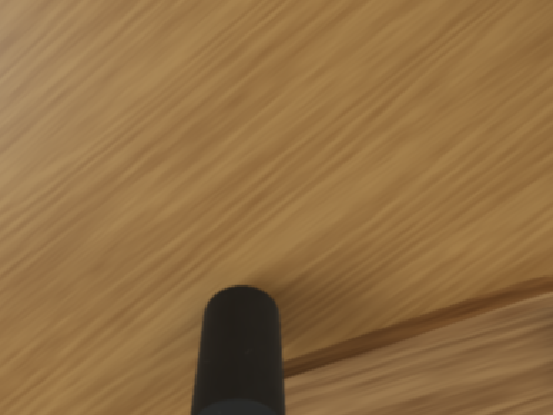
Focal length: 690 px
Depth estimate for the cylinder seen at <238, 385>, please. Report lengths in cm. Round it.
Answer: 22cm
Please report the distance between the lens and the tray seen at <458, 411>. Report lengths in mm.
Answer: 312mm
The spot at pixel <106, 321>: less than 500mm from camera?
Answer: yes
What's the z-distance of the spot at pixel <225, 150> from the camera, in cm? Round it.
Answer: 27cm
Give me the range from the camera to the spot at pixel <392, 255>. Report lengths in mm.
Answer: 284mm
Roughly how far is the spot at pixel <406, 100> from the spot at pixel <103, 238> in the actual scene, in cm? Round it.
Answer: 13cm
